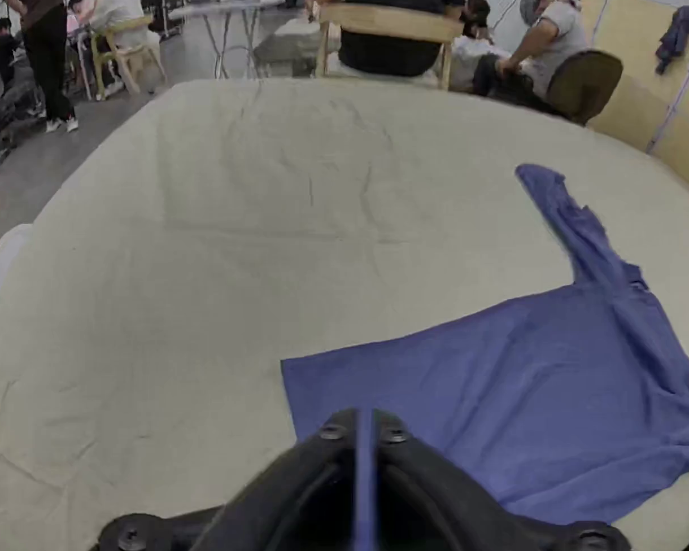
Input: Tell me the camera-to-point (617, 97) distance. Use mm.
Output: I'd estimate 1384 mm.
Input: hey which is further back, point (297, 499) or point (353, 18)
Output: Point (353, 18).
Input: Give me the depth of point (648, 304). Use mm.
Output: Around 342 mm.
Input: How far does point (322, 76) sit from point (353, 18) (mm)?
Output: Just about 299 mm.
